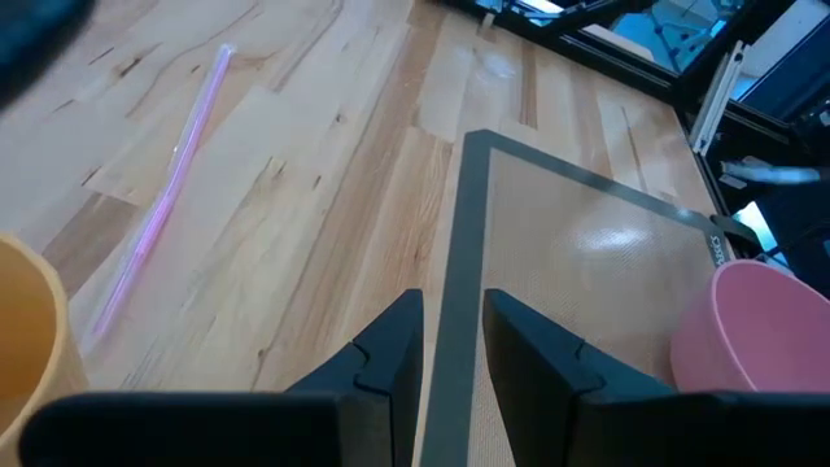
[request] If the centre marker had to be moved to sit on the yellow cup near (23, 330), should the marker go left or right?
[reply] Left
[request] Trimming one side off the image so that the pink straw near (164, 206) stays in, which side goes, the right or left?
[reply] Right
